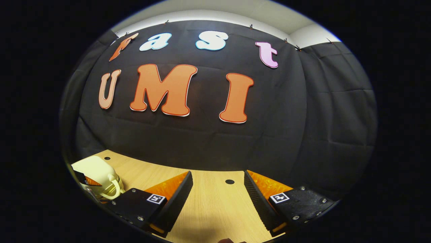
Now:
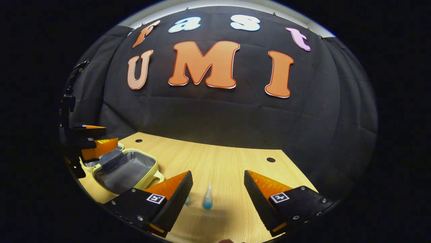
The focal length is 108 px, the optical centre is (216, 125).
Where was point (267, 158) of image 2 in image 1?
[226, 180]
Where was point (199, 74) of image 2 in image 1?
[156, 101]
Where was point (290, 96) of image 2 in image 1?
[246, 120]
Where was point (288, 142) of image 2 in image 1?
[249, 164]
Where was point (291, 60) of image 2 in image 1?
[251, 82]
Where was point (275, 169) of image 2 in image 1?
[233, 191]
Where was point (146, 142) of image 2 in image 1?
[114, 161]
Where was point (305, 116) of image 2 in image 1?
[265, 138]
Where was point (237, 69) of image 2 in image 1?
[193, 95]
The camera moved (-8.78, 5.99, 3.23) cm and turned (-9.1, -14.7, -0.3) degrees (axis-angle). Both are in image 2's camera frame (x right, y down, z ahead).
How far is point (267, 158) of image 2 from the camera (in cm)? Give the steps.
In image 1: (226, 180)
Lens distortion: too large to triangulate
Depth ~ 49.5 cm
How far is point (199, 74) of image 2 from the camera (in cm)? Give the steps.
In image 1: (156, 101)
Lens distortion: too large to triangulate
Depth ~ 45.8 cm
